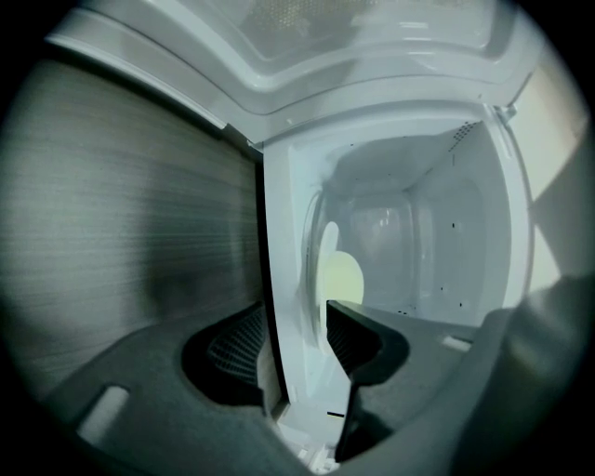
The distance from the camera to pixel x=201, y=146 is 84 millimeters.
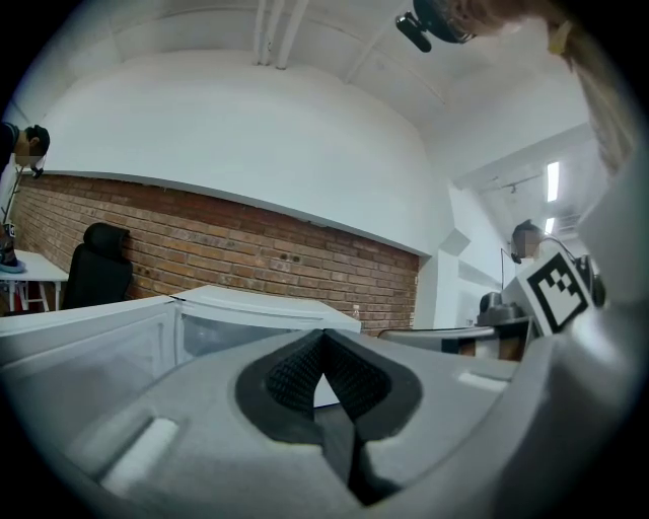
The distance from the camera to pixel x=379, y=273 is 1073 millimeters.
